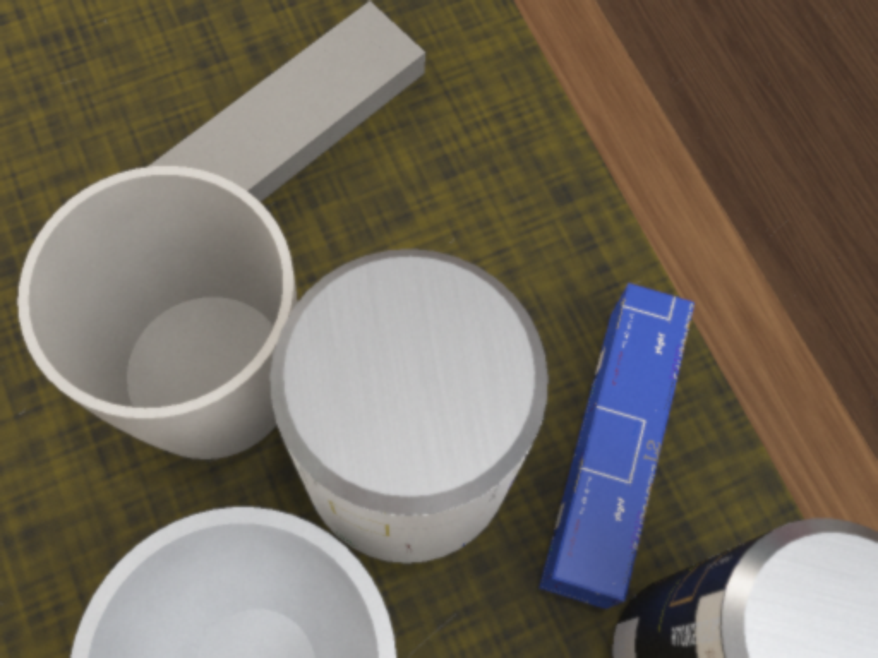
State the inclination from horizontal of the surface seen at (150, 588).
Approximately 71°.
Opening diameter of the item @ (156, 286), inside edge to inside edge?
Approximately 73 mm.
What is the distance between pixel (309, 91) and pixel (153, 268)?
Approximately 100 mm.
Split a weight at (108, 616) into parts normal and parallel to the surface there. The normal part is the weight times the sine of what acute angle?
Approximately 7°.
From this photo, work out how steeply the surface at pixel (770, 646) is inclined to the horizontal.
Approximately 0°.
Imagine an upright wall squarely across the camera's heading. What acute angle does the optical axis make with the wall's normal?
Approximately 70°.
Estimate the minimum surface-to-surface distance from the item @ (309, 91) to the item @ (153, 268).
Approximately 18 mm.
